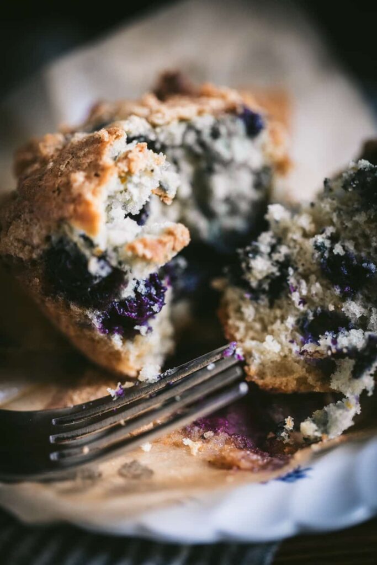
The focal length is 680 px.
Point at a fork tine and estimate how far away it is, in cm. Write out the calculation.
Position in the image: (156, 430)
Edges: (57, 468), (248, 390)
Span in the image = sqrt((248 - 57)^2 + (468 - 390)^2) = 206 px
Real span: about 4.4 cm
Distance = focal length * real span / span in the image = 680 * 4.4 / 206 = 14.5 cm
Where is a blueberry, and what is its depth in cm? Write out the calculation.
Position in the image: (79, 276)
Edges: (44, 256), (115, 296)
Span in the image = sqrt((115 - 44)^2 + (296 - 256)^2) = 81 px
Real span: about 1.8 cm
Distance = focal length * real span / span in the image = 680 * 1.8 / 81 = 15.1 cm
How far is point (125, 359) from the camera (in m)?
0.17
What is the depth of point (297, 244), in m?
0.18
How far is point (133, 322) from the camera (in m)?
0.17
